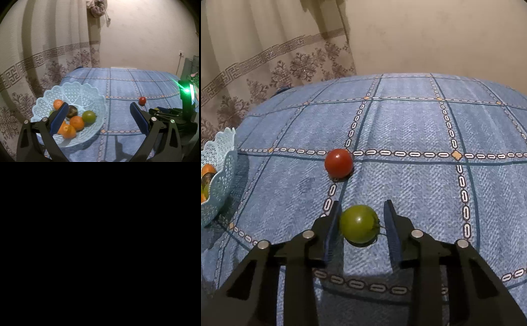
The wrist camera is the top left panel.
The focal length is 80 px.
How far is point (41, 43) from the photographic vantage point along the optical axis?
200 millimetres

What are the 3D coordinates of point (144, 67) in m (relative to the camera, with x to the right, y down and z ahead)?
(0.697, -0.222, 1.016)

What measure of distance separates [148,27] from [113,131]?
1246 millimetres

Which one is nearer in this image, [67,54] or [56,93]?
[56,93]

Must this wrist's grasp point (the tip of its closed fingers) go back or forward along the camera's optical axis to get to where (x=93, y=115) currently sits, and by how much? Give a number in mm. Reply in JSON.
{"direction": "forward", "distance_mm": 37}

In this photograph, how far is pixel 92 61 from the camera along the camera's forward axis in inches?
42.16

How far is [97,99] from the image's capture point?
0.217 m

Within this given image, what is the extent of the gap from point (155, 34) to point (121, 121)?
4.049ft

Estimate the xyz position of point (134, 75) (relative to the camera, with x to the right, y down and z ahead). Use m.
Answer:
(0.204, -0.038, 0.407)

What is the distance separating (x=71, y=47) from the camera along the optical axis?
1.626 ft

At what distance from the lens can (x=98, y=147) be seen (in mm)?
126

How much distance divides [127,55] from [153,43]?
48.3cm

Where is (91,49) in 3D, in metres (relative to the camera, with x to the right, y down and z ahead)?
(-0.100, -0.436, 0.975)

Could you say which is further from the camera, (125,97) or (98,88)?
(98,88)

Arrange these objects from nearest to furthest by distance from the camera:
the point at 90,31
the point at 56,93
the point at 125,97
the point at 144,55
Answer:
the point at 56,93, the point at 125,97, the point at 90,31, the point at 144,55

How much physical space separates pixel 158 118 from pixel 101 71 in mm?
391

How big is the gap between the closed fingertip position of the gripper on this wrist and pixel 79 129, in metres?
0.092

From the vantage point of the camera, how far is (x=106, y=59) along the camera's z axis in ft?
3.564

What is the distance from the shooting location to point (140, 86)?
0.316m

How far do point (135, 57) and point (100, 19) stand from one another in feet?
2.455

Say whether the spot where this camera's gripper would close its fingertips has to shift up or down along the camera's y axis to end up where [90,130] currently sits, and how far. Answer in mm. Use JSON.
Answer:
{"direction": "down", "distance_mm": 76}

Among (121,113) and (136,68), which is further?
(136,68)

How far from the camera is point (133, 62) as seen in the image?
3.371 feet

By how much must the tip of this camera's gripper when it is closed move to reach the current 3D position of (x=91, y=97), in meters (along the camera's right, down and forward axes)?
(-0.023, 0.015, 0.106)

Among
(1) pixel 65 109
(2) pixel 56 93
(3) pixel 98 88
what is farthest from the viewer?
(3) pixel 98 88

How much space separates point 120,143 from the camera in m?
0.132
